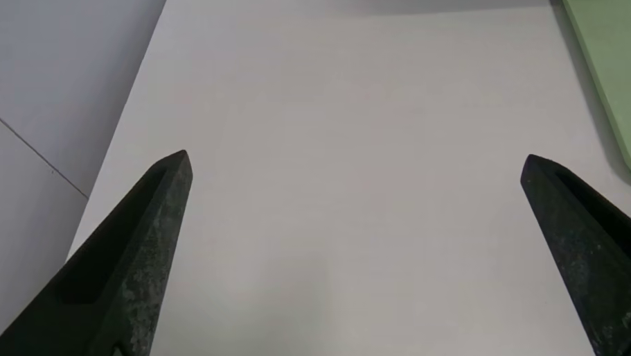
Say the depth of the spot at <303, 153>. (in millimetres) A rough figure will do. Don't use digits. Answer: three hundred seventy millimetres
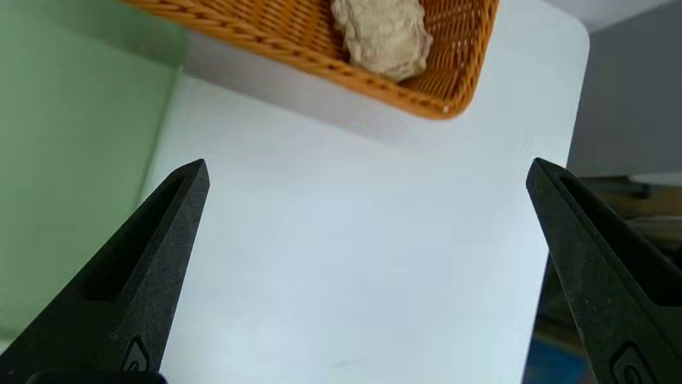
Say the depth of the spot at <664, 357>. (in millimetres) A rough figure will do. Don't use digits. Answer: sixty-eight millimetres
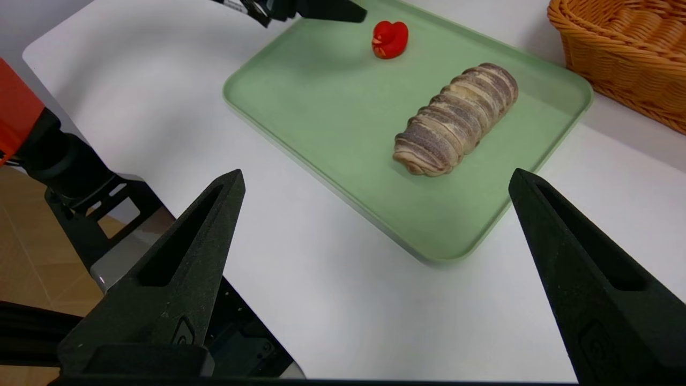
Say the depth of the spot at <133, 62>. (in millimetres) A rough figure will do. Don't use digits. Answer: five hundred forty-five millimetres
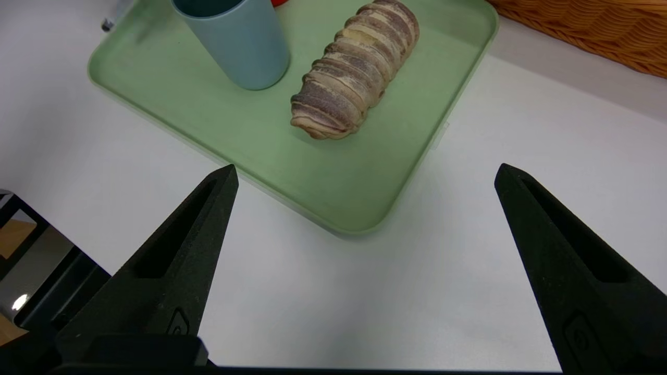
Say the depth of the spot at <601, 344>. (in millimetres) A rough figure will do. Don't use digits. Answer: sixty-six millimetres
